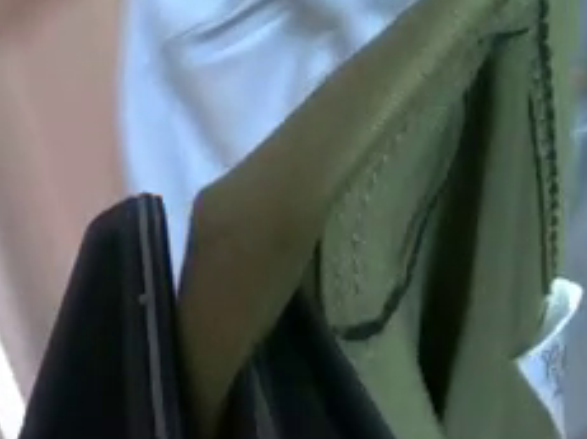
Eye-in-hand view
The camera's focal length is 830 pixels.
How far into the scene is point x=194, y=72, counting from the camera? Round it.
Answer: Roughly 0.73 m
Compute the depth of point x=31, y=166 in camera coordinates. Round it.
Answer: Roughly 0.73 m
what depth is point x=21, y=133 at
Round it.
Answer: Roughly 0.71 m
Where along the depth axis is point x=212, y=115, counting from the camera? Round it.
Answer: Roughly 0.74 m
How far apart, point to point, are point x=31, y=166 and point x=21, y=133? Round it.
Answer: Roughly 0.04 m
